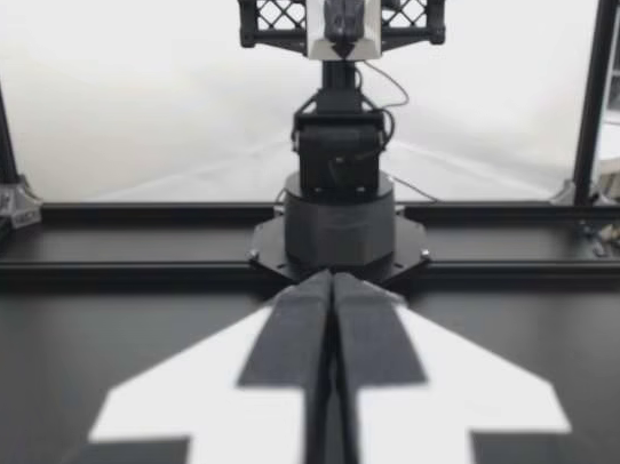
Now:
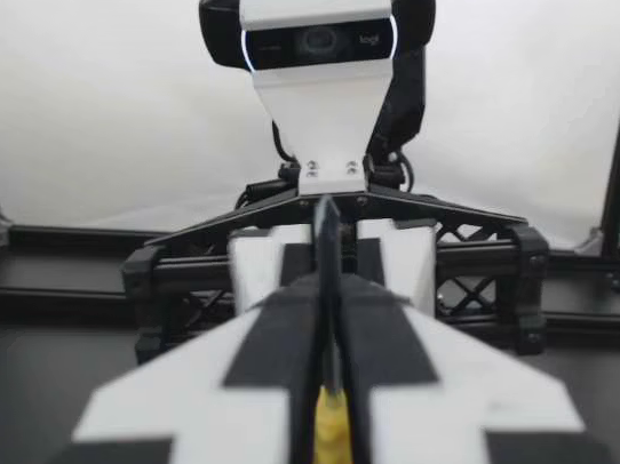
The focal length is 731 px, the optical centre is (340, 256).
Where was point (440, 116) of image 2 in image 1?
[426, 80]
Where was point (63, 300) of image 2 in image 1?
[98, 270]
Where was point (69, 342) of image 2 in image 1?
[107, 308]
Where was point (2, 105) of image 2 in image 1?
[25, 93]
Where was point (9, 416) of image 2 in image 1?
[67, 374]
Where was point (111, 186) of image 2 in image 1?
[127, 161]
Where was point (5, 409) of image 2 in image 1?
[62, 369]
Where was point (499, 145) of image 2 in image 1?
[481, 105]
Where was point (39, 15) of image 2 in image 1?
[52, 8]
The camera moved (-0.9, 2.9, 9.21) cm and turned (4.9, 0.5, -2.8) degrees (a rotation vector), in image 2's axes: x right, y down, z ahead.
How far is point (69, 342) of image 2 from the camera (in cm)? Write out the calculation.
Same point in image 1: (107, 308)
Lens distortion: small
Corrected for the turn = (107, 308) rotated by (-4.9, -0.5, 2.8) degrees = (94, 360)
Disparity in x = 94 − 69 = 25 px
Pixels from centre = 94 − 340 = -246 px
Depth = (focal length × move right − pixels from centre × move ahead) ÷ disparity = (731 × (-0.9) − (-246) × 9.21) ÷ 25 = (-657.9 − (-2265.66)) ÷ 25 = 1607.76 ÷ 25 = 64.3 cm
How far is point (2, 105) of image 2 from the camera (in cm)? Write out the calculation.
Same point in image 1: (25, 93)
Lens distortion: small
Corrected for the turn = (25, 93) rotated by (-4.9, -0.5, 2.8) degrees = (29, 142)
Disparity in y = 142 − 105 = 37 px
Pixels from centre = 142 − 256 = -114 px
Depth = (focal length × move down − pixels from centre × move ahead) ÷ disparity = (731 × 2.9 − (-114) × 9.21) ÷ 37 = (2119.9 − (-1049.94)) ÷ 37 = 3169.84 ÷ 37 = 85.7 cm
